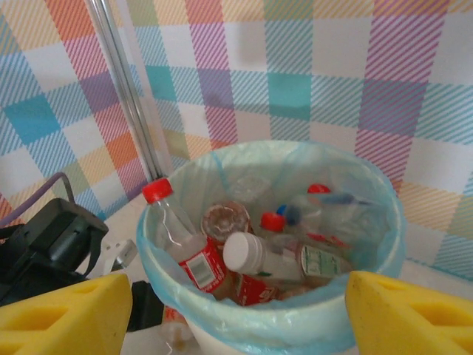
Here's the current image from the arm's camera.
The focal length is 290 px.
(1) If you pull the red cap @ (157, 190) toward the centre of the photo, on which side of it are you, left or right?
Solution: Right.
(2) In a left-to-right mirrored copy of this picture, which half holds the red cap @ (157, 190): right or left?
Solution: Right.
